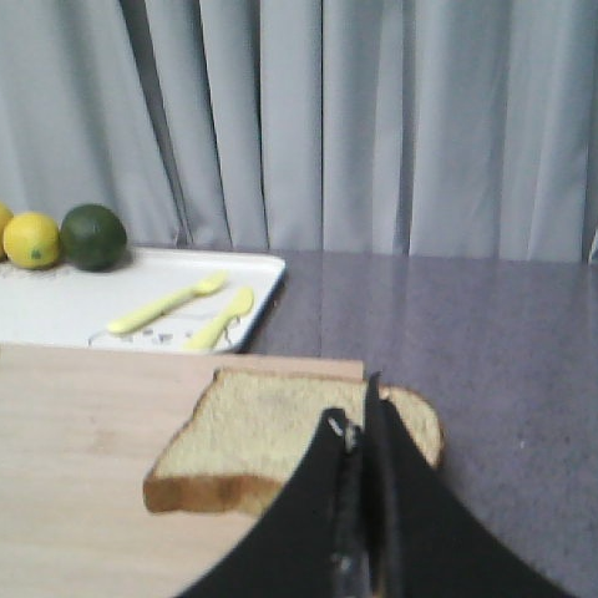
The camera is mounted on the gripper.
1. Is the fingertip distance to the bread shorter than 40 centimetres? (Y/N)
Y.
